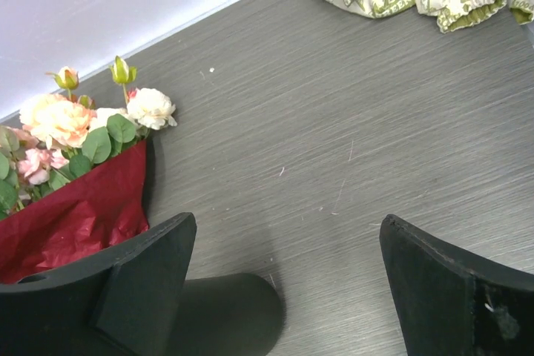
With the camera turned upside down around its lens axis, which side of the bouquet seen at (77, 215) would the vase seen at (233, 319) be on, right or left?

left

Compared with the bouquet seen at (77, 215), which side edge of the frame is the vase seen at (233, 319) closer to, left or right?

right

